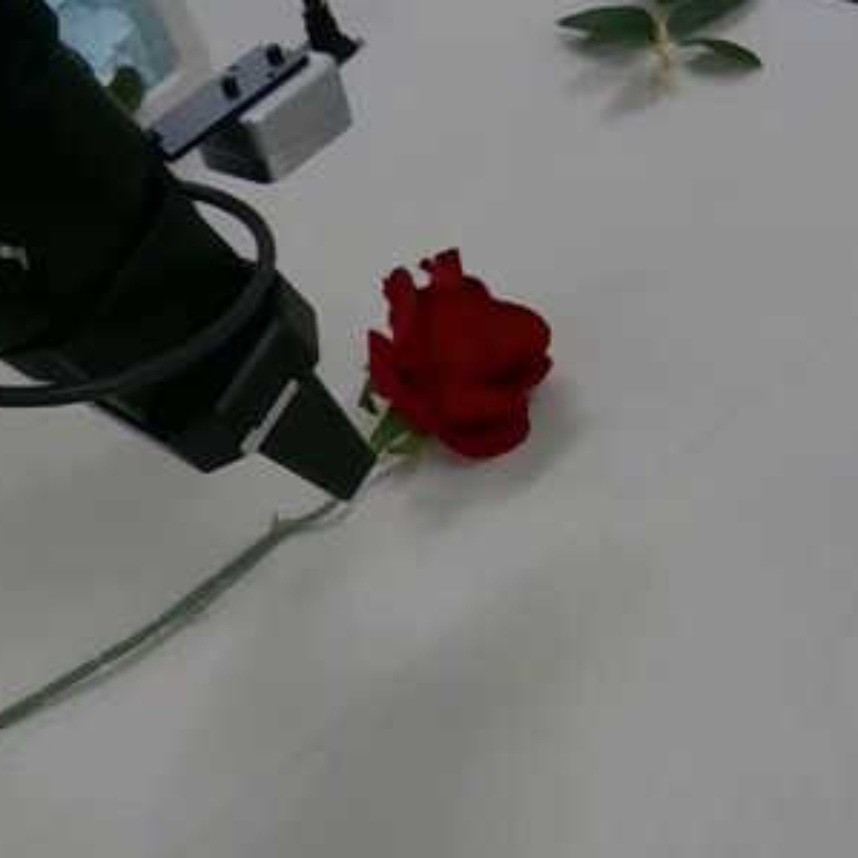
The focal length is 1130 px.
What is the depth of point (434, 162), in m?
0.642
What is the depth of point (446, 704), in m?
0.444
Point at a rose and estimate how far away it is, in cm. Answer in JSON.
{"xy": [451, 357], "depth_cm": 48.0}
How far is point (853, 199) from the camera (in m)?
0.509
